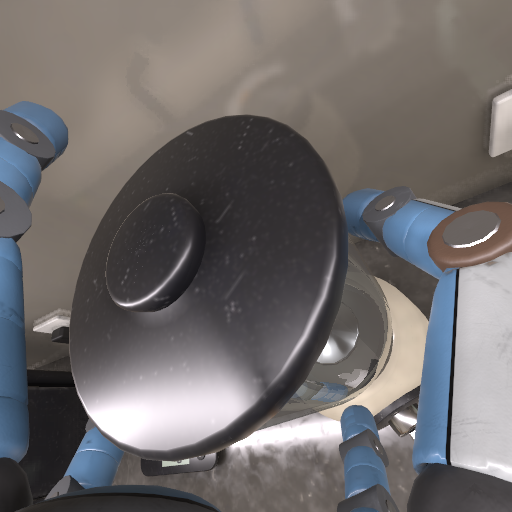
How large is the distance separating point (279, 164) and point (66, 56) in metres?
0.183

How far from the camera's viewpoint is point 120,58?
0.207 meters

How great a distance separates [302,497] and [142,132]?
1.530 feet

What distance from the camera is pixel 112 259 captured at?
13.0 cm

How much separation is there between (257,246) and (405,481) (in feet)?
1.296

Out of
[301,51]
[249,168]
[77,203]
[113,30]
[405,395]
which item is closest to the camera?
[249,168]

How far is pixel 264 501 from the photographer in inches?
16.82

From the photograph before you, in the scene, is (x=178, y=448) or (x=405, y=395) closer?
(x=178, y=448)

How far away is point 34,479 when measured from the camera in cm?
52.4

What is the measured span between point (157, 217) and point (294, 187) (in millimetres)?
55

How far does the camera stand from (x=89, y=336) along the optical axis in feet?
0.472

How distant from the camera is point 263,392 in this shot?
89 mm

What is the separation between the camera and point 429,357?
0.064 m

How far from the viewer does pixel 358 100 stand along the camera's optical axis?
0.261 meters

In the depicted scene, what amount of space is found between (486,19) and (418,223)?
22.8 centimetres

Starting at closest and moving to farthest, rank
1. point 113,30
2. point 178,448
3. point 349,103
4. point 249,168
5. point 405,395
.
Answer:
point 178,448 → point 249,168 → point 113,30 → point 349,103 → point 405,395

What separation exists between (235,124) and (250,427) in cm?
11.9

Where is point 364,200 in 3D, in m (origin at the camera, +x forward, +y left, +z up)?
(0.129, -0.045, 0.023)

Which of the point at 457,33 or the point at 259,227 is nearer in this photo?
the point at 259,227

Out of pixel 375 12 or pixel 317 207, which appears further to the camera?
pixel 375 12

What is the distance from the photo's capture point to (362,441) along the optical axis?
174 mm

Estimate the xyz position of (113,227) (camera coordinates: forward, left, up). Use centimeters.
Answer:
(16.6, 7.6, 1.5)

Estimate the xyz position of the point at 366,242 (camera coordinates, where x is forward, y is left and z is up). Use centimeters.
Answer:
(47.4, -16.8, 2.1)
